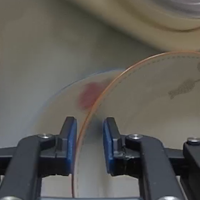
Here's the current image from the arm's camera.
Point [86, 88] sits 0.217 meters from the camera.
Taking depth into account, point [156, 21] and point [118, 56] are 0.056 meters apart.
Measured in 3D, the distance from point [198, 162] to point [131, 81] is 0.095 meters.
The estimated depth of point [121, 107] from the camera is 0.180 meters.
